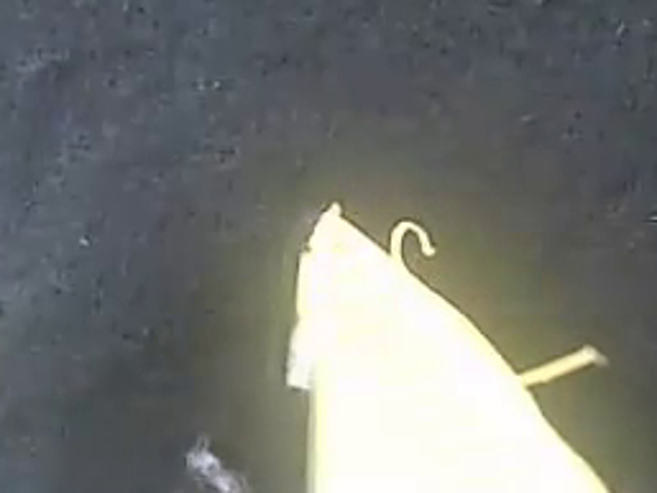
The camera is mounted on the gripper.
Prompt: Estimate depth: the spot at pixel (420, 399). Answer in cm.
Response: 10.8 centimetres

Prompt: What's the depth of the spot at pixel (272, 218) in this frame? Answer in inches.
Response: 6.8 inches

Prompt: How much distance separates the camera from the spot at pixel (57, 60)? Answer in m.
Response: 0.173 metres

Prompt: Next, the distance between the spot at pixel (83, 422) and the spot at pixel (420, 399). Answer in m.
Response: 0.067 metres

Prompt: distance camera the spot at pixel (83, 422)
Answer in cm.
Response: 16.0 centimetres

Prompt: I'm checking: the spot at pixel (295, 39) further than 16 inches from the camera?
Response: no

